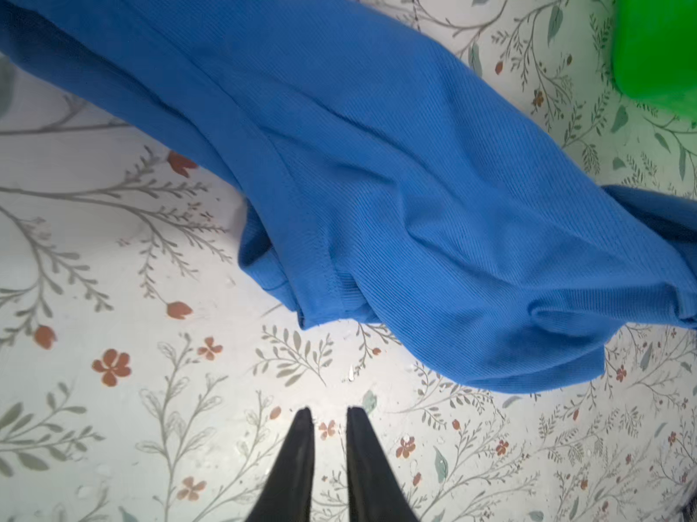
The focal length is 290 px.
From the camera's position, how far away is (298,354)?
182 millimetres

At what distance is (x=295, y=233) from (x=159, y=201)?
70 millimetres

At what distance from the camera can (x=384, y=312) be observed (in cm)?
18.2

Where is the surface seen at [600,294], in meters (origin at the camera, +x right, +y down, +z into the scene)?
(0.162, 0.020, 0.197)

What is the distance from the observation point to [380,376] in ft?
0.683

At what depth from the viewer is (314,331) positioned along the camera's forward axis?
0.608 ft

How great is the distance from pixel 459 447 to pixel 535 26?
326mm

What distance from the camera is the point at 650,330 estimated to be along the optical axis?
1.157ft

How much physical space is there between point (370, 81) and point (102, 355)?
0.617 feet

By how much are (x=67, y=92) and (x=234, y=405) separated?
16.9 cm

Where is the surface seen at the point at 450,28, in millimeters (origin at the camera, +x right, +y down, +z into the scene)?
(71, -154, 209)

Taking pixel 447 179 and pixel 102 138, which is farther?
pixel 447 179

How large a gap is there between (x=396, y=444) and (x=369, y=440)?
0.171 m

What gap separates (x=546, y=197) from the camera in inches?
6.36

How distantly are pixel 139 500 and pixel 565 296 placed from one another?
0.285 metres

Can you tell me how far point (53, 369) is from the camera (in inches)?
5.23

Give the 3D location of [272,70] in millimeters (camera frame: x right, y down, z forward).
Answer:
(-39, -90, 144)

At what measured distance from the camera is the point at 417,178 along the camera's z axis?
0.169m

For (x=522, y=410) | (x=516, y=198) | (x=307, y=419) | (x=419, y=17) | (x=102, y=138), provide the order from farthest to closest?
(x=522, y=410) > (x=419, y=17) > (x=516, y=198) > (x=102, y=138) > (x=307, y=419)

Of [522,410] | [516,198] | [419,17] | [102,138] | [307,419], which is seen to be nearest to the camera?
[307,419]

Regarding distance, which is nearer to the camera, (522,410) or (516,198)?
(516,198)

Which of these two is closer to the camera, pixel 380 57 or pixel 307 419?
pixel 307 419

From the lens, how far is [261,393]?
0.175m
